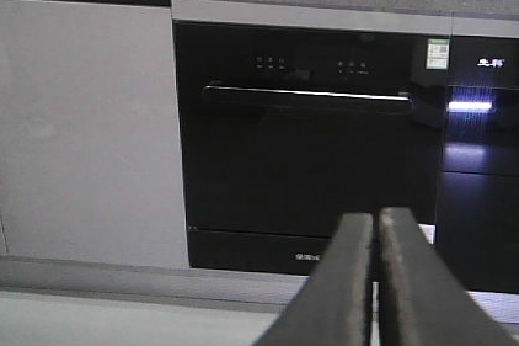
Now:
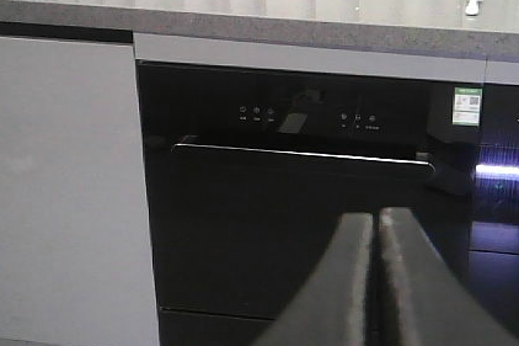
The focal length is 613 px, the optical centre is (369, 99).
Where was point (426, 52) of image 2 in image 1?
[405, 10]
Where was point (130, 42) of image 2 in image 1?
[168, 5]
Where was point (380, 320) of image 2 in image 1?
on the gripper
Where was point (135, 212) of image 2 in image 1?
[171, 146]
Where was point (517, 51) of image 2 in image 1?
[476, 8]
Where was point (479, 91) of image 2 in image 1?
[446, 41]
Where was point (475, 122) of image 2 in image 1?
[444, 66]
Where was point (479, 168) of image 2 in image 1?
[448, 104]
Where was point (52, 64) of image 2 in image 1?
[104, 23]
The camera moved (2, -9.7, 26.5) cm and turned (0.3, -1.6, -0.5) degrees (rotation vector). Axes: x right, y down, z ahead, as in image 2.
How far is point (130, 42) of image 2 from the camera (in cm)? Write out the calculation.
Match in image 1: (168, 5)
Lens distortion: small
Corrected for the turn = (168, 5) rotated by (-0.3, 1.6, 0.5) degrees = (188, 7)
Shift in x = 188 − 130 = 58 px
Pixels from centre = 188 − 369 = -181 px
Depth = (focal length × move right − pixels from centre × move ahead) / shift = (613 × 2 − (-181) × 26.5) / 58 = (1226 − (-4796.5)) / 58 = 6022.5 / 58 = 103.8 cm
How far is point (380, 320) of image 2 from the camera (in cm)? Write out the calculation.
Match in image 1: it moves with the camera, so can't triangulate
Estimated depth ≈ 11.0 cm
